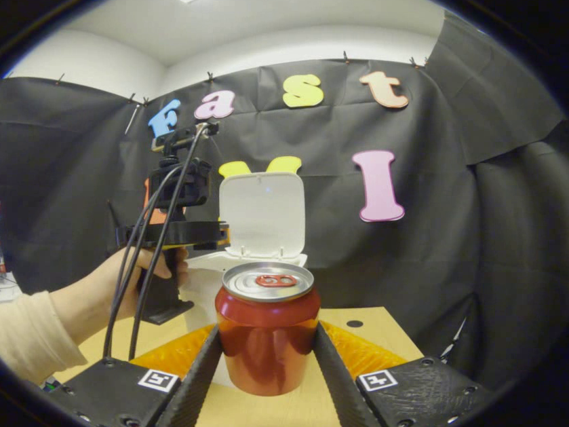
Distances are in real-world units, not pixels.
<question>how far is it the point at (x=102, y=134) to the point at (x=342, y=157)</question>
<answer>about 52.3 inches</answer>
<question>how far is it the point at (x=275, y=170) to the point at (x=281, y=229)</question>
<answer>about 17.4 inches</answer>
<question>how far is it the point at (x=299, y=356) to the point at (x=312, y=324)</question>
<answer>about 1.0 inches</answer>
<question>Along the optical axis, what's the offset from the point at (x=312, y=324) to the point at (x=102, y=134)?</question>
<answer>about 29.4 inches</answer>
<question>At what distance from the camera does the point at (x=275, y=170) appear?</question>
<answer>about 32.9 inches</answer>
<question>Can you tell how far the point at (x=361, y=144) is from the camera?</question>
<answer>about 30.6 inches</answer>
<question>What's the distance to the point at (x=281, y=229) from the camera position?</question>
<answer>about 18.1 inches</answer>
<question>Where along the depth axis is the point at (x=299, y=356), counting from the camera?</question>
<answer>about 4.0 inches</answer>
